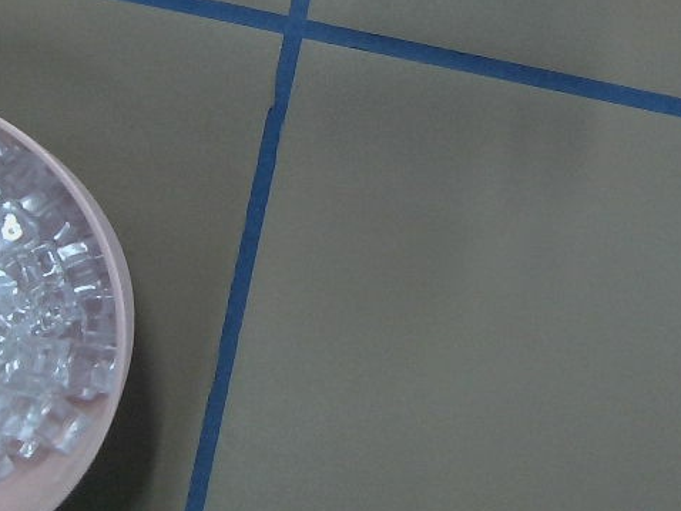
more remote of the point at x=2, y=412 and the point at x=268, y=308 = point at x=268, y=308
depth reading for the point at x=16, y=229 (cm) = 30.1
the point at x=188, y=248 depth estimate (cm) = 36.0
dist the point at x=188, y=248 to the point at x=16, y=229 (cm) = 8.8
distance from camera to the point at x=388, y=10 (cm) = 35.1
